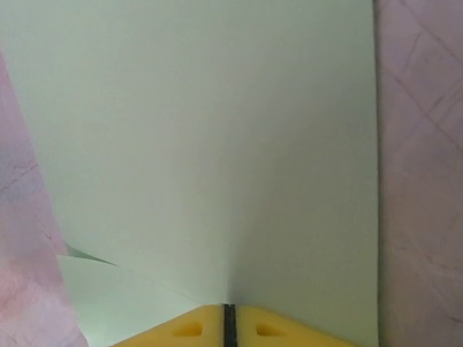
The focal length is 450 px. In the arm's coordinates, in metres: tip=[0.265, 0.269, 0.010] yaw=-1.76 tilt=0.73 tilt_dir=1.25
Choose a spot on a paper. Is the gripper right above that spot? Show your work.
Paper: at (184, 23)
Where the gripper would land: (237, 323)
Error right in the picture: about -0.010 m
Error up in the picture: about 0.060 m
Picture right, in the arm's axes = (cos(yaw), sin(yaw)) = (cos(-1.76), sin(-1.76)) = (-0.188, -0.982)
Picture up, in the arm's axes = (-sin(yaw), cos(yaw)) = (0.982, -0.188)
Move = error right * picture right + error up * picture up = -0.010 * (-0.188, -0.982) + 0.060 * (0.982, -0.188) = (0.061, -0.001) m
New position = tip + move = (0.265, 0.269) + (0.061, -0.001) = (0.326, 0.268) m
Distance to move = sqrt(0.061^2 + (-0.001)^2) = 0.061 m
Lined up (within 0.02 m)? 0.061 >= 0.02, so no
